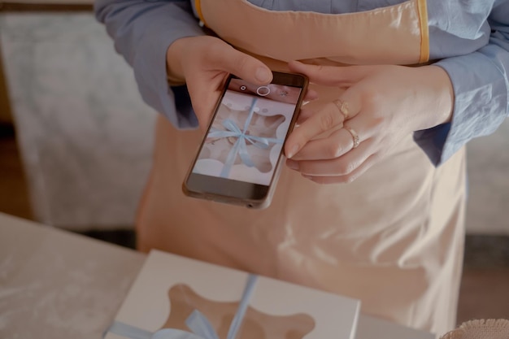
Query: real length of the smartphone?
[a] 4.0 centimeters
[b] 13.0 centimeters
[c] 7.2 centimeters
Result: [b]
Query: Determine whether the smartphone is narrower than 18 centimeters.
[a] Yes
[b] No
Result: [a]
